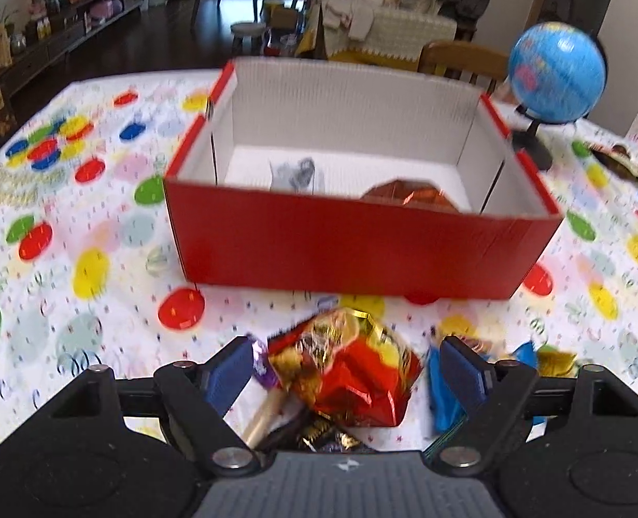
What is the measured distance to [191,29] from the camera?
110.28 inches

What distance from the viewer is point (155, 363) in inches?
9.99

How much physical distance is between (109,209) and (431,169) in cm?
36.0

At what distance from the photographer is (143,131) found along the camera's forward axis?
0.442 metres

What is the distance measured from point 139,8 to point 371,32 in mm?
3223

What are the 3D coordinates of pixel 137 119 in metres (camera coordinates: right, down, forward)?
(-0.249, -0.186, 0.462)

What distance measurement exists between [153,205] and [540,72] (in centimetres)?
46.0

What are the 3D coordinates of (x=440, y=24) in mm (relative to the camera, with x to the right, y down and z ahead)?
(593, -1185, 1627)

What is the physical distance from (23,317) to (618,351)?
1.780ft

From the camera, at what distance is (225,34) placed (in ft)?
8.925

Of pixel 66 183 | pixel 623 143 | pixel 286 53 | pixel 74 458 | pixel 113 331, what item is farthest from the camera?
pixel 286 53

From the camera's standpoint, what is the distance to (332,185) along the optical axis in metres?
0.399

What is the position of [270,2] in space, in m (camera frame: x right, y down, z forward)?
(-0.472, -2.289, 2.913)

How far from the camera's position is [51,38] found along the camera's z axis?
6.394 feet

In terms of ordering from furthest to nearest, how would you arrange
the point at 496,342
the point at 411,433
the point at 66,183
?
1. the point at 66,183
2. the point at 496,342
3. the point at 411,433

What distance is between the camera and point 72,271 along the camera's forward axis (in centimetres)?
29.6

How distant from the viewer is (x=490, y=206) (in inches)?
13.89

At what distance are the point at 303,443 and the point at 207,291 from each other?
147mm

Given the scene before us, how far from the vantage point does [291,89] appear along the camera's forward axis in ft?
1.253

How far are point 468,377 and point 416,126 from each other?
361 millimetres

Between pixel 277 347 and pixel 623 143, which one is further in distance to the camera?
pixel 623 143

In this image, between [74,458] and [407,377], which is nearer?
[74,458]

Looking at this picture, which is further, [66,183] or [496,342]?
[66,183]
